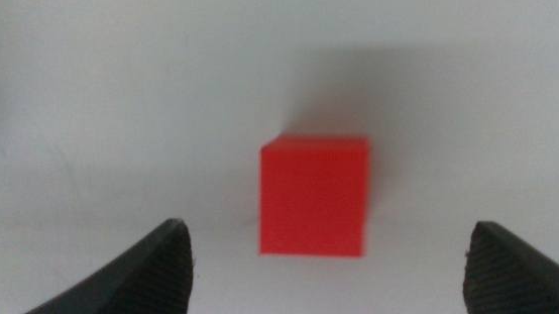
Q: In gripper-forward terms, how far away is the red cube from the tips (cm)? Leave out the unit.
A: 6.7
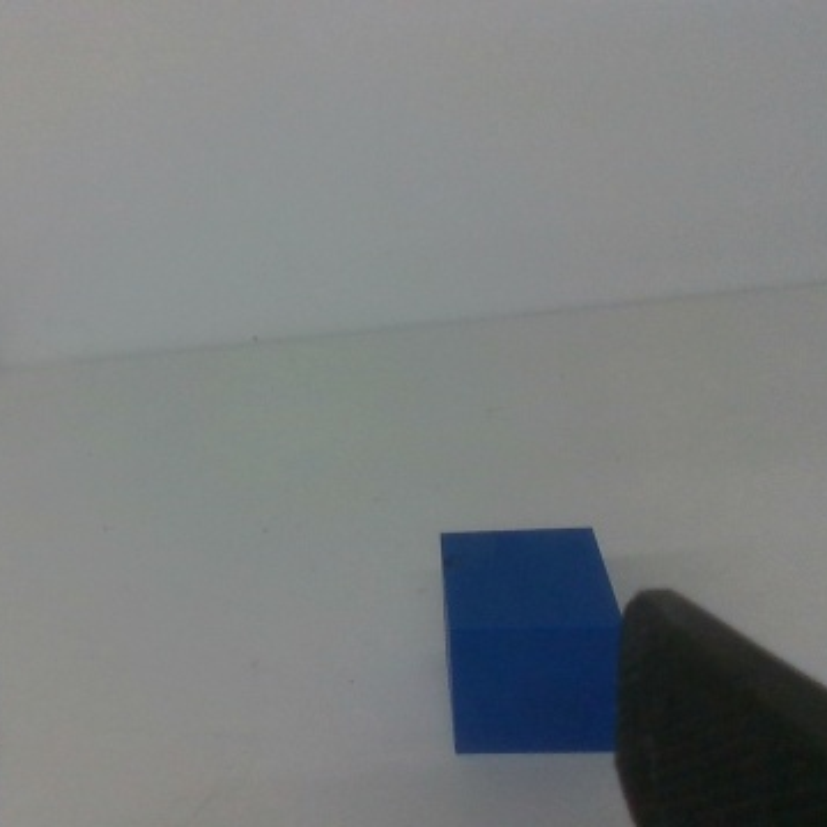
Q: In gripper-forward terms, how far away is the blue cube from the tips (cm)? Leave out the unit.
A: 17.2
